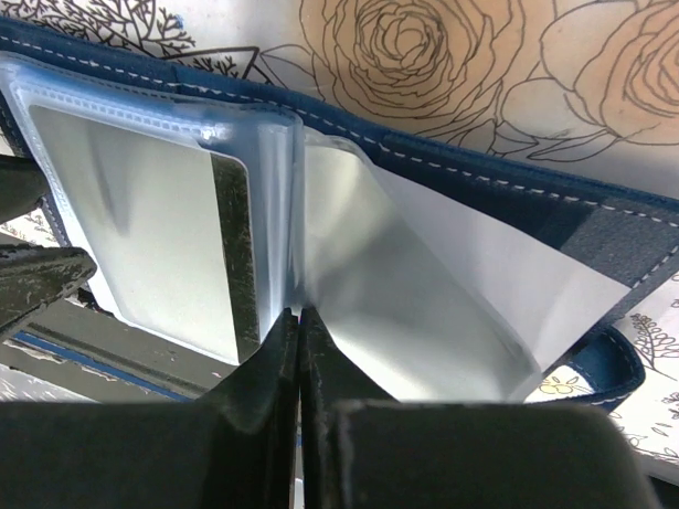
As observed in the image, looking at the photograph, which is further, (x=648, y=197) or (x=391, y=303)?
(x=391, y=303)

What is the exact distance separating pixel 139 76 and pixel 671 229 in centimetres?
10.7

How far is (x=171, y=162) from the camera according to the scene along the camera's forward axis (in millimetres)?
102

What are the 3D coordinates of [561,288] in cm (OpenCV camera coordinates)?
(4.7, 0.7, 10.6)

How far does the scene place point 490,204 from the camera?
0.317 ft

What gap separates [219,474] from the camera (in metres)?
0.034

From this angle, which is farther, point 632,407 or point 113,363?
point 113,363

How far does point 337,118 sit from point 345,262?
0.035 m

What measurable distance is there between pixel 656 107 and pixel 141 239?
11.7cm

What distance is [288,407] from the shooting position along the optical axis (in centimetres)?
7.5

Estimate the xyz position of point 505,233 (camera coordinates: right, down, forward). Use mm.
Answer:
(33, -4, 100)

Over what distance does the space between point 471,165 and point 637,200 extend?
30mm

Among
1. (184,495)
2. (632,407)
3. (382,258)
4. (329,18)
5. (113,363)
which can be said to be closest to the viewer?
(184,495)

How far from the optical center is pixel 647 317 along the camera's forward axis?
11.4cm

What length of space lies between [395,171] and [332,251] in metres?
0.027

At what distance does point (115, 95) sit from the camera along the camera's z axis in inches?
3.74

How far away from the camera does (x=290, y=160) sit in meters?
0.096

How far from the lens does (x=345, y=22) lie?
0.269ft

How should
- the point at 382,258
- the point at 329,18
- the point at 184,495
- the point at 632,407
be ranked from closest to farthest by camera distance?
1. the point at 184,495
2. the point at 329,18
3. the point at 382,258
4. the point at 632,407

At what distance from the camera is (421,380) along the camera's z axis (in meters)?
0.134

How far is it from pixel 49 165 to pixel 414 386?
11.5 cm

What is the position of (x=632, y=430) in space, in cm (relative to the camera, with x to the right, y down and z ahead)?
(8.9, 5.4, 15.1)
